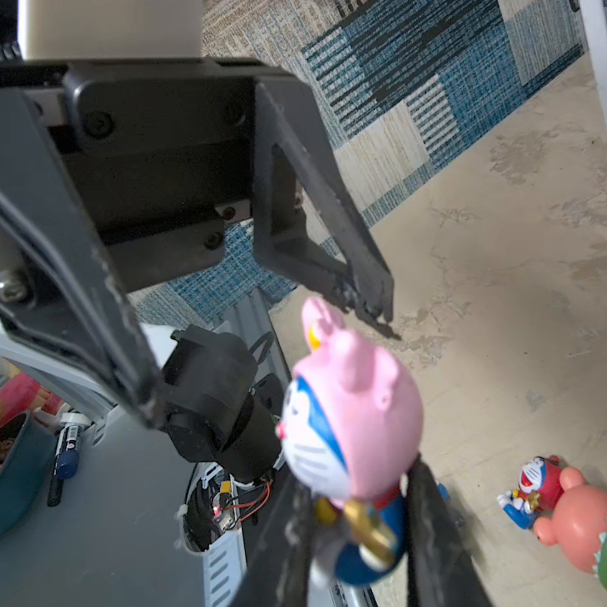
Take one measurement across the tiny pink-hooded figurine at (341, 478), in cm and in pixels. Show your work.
True size ≈ 4.6 cm
Endpoints: (326, 586), (363, 336)
Size in pixels = √((363 - 326)² + (586 - 336)²) = 253 px
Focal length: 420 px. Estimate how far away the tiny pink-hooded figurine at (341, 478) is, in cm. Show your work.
Distance from the camera = focal length · true size / size in pixels = 420 · 4.6 / 253 = 7.6 cm
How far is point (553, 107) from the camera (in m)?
0.631
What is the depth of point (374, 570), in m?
0.078
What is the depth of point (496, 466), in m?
0.314
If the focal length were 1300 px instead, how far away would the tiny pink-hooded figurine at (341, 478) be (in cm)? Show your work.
Distance from the camera = focal length · true size / size in pixels = 1300 · 4.6 / 253 = 23.6 cm
